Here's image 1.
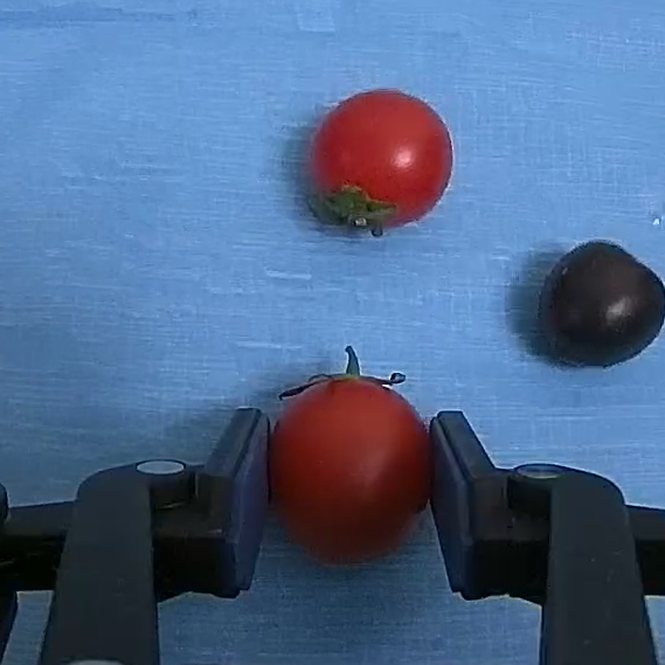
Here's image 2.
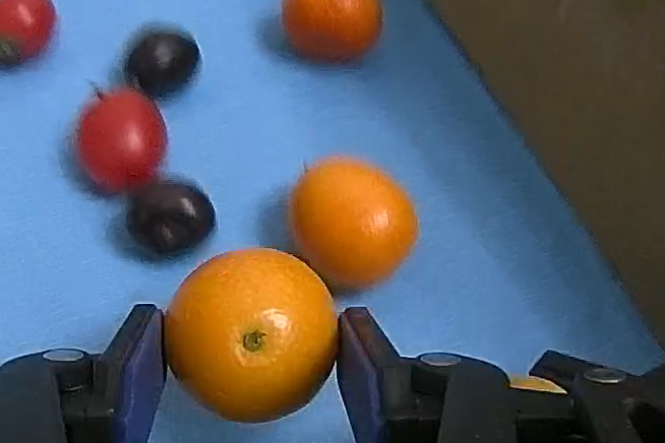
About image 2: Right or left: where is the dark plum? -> Left.
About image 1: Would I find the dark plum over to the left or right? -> Right.
